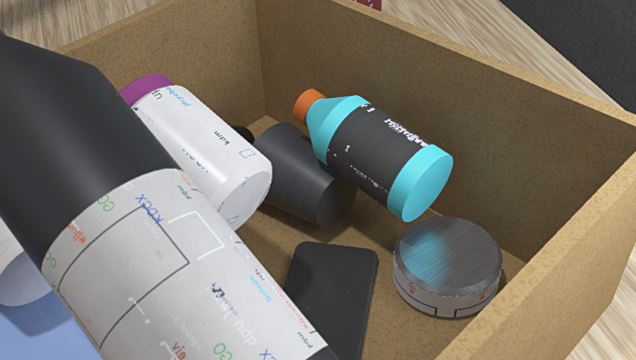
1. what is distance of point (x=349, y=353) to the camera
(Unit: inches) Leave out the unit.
20.5
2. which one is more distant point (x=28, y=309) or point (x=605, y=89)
point (x=605, y=89)
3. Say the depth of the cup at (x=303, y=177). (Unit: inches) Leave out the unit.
23.1
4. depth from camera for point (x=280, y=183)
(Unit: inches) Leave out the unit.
23.5
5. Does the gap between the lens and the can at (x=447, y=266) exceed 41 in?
no
